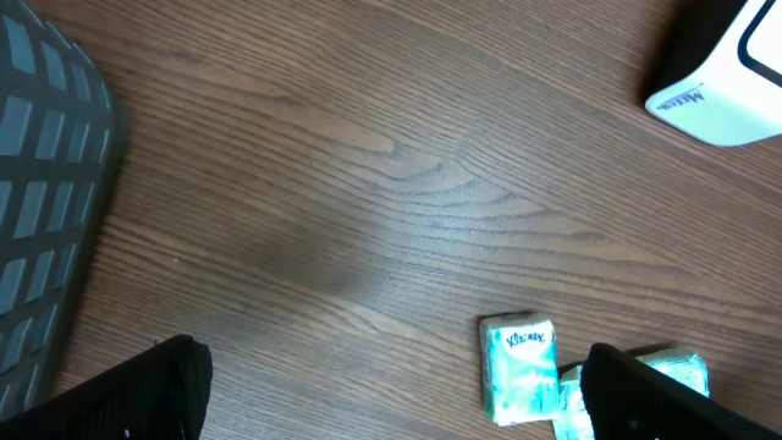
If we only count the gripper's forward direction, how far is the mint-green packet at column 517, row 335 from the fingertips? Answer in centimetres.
15.0 cm
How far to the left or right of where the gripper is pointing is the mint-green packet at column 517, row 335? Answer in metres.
right: 0.090 m
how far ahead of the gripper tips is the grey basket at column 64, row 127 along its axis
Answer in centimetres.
11.4 cm
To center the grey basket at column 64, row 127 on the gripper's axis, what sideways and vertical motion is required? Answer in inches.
left: 6.1 in / up: 1.2 in
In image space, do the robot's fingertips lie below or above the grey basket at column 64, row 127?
below
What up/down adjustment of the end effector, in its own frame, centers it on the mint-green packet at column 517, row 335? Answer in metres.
down: 0.127 m
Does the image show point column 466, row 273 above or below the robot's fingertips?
above
